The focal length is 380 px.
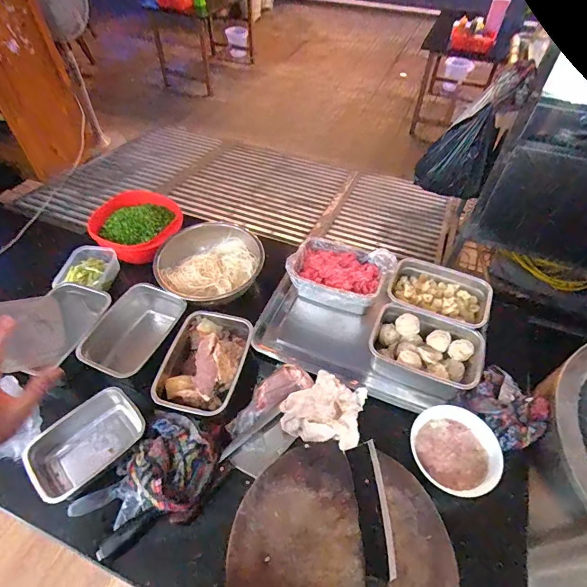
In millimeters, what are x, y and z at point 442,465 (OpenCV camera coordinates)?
(259, 298, 654)

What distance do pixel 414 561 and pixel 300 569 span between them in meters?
0.17

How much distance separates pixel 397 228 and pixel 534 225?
817 mm

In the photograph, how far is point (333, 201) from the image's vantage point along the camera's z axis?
7.993ft

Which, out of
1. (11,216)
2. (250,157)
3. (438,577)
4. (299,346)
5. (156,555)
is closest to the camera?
(438,577)

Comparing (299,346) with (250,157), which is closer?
(299,346)

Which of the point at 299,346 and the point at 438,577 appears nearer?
the point at 438,577

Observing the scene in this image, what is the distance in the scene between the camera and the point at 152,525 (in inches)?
23.88

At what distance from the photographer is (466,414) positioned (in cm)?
68.2

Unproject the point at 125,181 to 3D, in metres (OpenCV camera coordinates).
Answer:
(-0.969, -0.645, 2.167)

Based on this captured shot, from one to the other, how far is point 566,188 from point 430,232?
2.753 feet

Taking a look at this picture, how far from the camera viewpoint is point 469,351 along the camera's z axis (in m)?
0.75

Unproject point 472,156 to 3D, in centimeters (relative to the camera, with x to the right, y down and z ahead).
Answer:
(70.8, -54.3, 149.0)

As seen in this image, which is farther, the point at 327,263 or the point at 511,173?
the point at 511,173

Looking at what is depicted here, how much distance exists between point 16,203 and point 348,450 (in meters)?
2.28

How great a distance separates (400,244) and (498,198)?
0.64 meters

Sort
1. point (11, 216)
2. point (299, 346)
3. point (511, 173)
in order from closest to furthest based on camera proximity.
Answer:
point (299, 346) → point (511, 173) → point (11, 216)

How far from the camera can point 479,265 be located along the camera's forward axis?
2075mm

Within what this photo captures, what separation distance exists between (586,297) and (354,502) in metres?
1.59

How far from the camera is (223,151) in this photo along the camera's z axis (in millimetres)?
2626

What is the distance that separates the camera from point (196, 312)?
78.9 cm

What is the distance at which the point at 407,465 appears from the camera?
2.154 feet

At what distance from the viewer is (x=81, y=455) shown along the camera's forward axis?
0.68m
